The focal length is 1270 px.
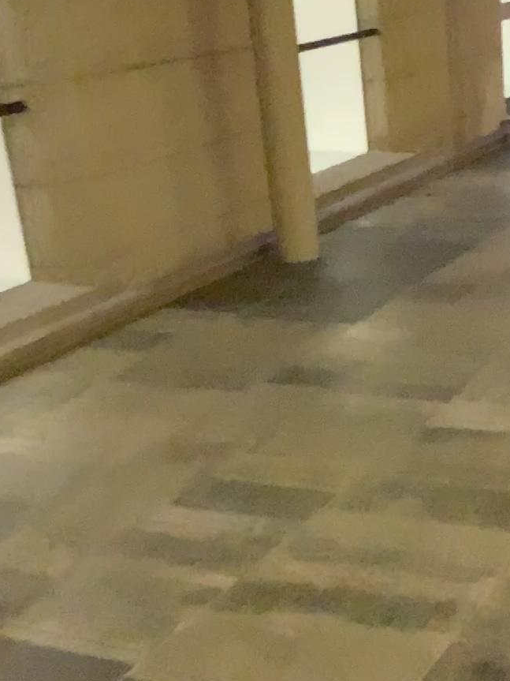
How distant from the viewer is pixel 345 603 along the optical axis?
111 inches

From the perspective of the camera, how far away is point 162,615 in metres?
2.87

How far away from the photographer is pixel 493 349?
4.50 m

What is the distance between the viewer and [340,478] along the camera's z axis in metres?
3.52

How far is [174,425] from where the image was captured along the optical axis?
162 inches

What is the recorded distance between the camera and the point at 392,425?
3888 mm
